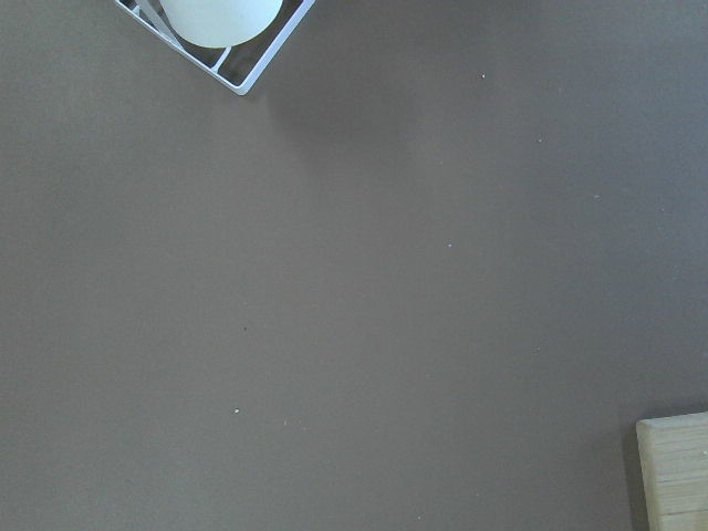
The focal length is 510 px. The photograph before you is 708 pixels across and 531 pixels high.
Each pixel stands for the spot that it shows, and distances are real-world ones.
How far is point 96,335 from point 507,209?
0.33 m

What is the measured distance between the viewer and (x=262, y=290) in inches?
15.61

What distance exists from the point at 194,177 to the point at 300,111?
0.10 metres

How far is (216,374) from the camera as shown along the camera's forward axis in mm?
394

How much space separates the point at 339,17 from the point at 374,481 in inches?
14.20

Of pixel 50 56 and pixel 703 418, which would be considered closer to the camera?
pixel 703 418

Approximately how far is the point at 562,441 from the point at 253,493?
0.772 ft

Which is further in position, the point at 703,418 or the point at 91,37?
the point at 91,37

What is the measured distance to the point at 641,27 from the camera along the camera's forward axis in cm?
40.0

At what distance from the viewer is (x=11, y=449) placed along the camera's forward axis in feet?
1.29

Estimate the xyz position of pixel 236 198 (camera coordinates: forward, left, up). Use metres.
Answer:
(0.401, 0.092, 0.054)

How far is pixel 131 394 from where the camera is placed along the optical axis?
1.295 ft

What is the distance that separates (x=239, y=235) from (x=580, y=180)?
26.6 cm

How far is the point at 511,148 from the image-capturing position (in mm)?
398

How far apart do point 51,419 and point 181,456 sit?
0.346 feet

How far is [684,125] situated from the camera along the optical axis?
1.297 feet

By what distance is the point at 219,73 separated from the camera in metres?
0.40

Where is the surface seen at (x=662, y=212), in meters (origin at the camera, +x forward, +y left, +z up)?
(0.392, -0.235, 0.042)

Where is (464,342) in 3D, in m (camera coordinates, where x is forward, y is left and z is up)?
(0.391, -0.083, -0.056)

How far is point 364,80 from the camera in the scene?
403mm
